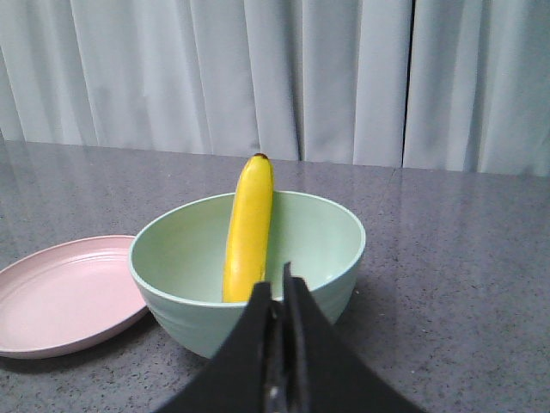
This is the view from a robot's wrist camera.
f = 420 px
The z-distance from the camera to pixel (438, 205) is 0.63 meters.
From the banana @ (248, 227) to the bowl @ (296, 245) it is 0.07 meters.
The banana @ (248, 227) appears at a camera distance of 0.41 meters.
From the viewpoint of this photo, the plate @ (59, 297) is 0.46 meters away.
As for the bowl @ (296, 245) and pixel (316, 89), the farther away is pixel (316, 89).
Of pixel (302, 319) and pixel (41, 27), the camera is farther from pixel (41, 27).
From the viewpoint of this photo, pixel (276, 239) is 0.45 meters away.
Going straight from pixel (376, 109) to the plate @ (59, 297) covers 0.58 meters.
